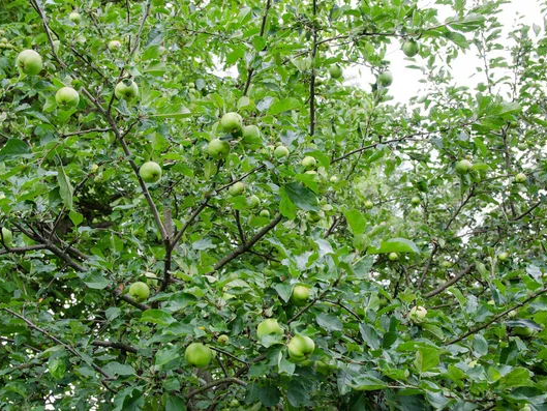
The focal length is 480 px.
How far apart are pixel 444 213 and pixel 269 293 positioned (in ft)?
9.72

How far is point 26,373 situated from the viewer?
2579 millimetres

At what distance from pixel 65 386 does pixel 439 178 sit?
291cm

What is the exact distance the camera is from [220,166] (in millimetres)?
2243

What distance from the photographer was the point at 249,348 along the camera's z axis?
77.6 inches

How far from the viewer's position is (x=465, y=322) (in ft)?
7.15

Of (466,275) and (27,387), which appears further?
(466,275)

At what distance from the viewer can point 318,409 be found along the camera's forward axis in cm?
208

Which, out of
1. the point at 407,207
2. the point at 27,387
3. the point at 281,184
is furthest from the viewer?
the point at 407,207

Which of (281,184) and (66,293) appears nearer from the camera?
(281,184)

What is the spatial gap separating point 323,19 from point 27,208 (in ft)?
6.40

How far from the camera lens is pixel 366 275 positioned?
5.47 feet

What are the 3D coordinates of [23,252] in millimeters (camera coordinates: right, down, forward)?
(-1398, 260, 2668)

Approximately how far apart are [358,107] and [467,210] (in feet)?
4.85

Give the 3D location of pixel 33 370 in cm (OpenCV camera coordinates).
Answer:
(-130, 89, 259)

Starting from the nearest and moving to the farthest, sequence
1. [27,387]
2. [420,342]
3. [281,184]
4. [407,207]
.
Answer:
[420,342]
[281,184]
[27,387]
[407,207]

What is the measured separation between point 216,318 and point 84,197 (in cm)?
397

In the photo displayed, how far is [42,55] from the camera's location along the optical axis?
7.54 feet

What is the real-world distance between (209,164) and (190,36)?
154 centimetres

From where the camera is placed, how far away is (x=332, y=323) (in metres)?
1.77

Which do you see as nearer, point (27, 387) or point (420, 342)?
point (420, 342)

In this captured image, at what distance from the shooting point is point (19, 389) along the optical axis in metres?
2.31

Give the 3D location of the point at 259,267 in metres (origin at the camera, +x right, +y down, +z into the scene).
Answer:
(-0.09, 0.39, 3.00)
